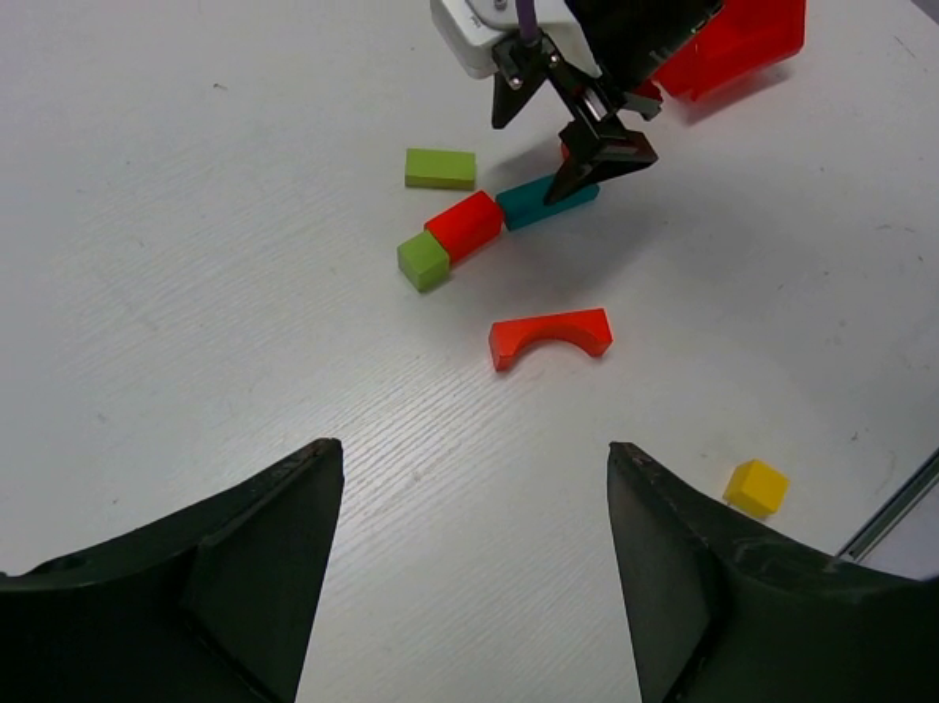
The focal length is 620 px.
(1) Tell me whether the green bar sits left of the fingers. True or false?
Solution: True
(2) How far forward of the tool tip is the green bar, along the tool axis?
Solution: 31.9 centimetres
